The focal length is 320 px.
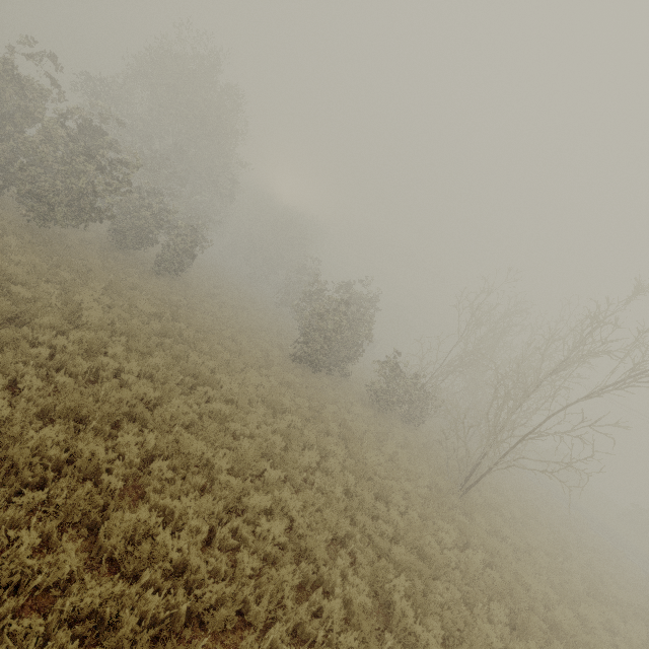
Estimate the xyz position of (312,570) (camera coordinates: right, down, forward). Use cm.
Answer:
(-22, 470, 621)

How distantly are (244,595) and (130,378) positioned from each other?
601 cm

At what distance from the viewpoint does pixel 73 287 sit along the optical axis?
1171 centimetres

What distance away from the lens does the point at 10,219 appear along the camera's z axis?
1516cm

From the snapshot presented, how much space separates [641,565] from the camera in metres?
20.9

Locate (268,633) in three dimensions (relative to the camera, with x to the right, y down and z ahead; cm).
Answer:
(-82, 450, 473)

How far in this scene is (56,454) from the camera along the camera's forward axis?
5.33 m

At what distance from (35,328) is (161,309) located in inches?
239

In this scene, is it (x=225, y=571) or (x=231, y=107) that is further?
(x=231, y=107)

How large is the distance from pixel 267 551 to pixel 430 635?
3300 mm

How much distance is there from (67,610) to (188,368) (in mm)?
7809

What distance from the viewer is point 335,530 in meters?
7.36

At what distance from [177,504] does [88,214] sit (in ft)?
50.0

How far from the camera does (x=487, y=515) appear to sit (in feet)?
43.8

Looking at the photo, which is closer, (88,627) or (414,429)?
(88,627)

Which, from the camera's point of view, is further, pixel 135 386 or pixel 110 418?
pixel 135 386

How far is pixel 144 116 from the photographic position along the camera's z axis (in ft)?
92.2

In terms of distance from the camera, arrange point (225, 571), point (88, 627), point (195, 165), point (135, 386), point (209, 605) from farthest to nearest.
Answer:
point (195, 165), point (135, 386), point (225, 571), point (209, 605), point (88, 627)

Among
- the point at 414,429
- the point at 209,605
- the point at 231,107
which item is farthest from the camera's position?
the point at 231,107

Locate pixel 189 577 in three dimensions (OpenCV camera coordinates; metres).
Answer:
(-2.02, 3.78, 4.85)

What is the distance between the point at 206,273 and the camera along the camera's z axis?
112ft

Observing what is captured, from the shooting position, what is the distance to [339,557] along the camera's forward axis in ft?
22.2
